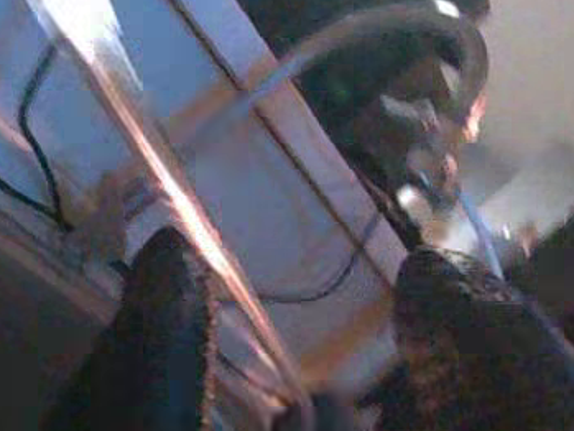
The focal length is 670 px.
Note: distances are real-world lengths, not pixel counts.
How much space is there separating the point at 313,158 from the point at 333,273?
0.541ft

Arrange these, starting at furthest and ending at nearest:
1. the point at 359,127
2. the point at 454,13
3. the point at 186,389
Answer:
1. the point at 359,127
2. the point at 454,13
3. the point at 186,389

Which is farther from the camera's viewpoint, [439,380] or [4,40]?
[4,40]

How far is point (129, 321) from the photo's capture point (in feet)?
0.245

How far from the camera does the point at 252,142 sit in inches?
23.58

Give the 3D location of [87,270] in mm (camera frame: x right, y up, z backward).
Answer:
(-163, -46, -533)

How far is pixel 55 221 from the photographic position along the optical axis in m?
0.520

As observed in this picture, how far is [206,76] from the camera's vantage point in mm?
539

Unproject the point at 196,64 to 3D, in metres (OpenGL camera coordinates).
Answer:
(-0.074, 0.119, -0.530)

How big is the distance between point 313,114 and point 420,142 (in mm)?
198

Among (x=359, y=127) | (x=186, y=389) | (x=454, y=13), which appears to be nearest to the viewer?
(x=186, y=389)

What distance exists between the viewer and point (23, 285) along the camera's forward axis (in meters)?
0.458

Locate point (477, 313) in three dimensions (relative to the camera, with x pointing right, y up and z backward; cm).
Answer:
(2.2, -1.2, -8.0)

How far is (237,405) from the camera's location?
0.631 m

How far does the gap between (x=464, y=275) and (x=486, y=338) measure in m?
0.015

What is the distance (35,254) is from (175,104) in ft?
0.539

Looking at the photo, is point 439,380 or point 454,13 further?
point 454,13

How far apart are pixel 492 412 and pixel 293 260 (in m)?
0.633

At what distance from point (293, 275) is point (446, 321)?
0.633m

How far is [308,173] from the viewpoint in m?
0.632

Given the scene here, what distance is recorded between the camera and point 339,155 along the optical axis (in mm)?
623

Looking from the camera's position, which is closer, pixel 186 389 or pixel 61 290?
pixel 186 389

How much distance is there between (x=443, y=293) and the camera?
0.284 ft
